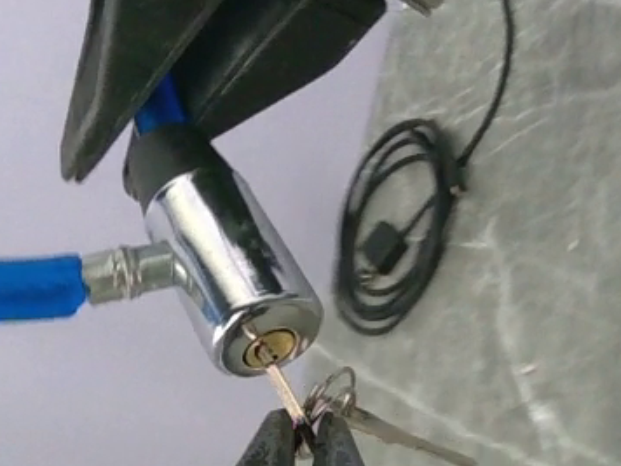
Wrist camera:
Would you mind estimating how wide the silver lock cylinder is?
About 2.3cm
